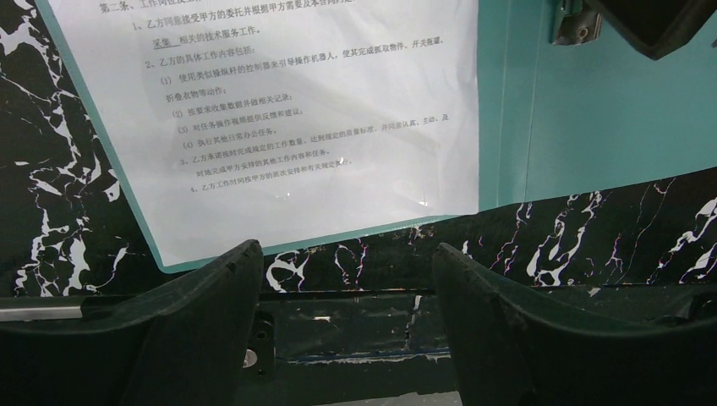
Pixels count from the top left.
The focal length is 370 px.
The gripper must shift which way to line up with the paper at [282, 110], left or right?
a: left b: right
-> a
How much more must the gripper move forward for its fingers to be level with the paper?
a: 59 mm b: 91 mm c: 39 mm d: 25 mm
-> b
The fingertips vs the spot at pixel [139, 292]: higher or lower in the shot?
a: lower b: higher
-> b
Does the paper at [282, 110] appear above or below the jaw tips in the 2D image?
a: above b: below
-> a
